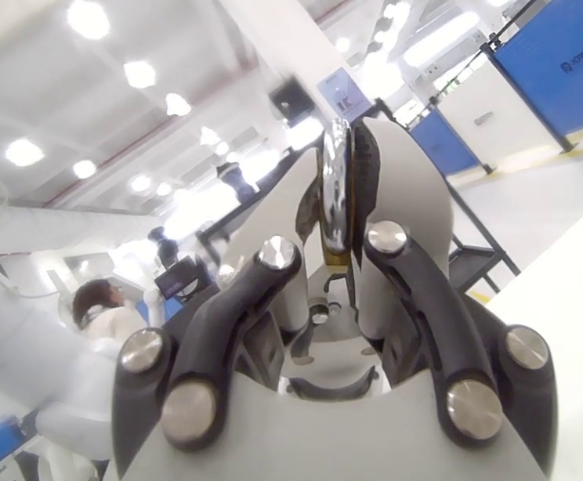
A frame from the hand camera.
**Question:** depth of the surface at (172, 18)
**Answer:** Roughly 4.30 m

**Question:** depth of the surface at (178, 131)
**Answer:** Roughly 6.21 m

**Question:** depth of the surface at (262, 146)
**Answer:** Roughly 6.53 m

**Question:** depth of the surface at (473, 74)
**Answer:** Roughly 2.99 m

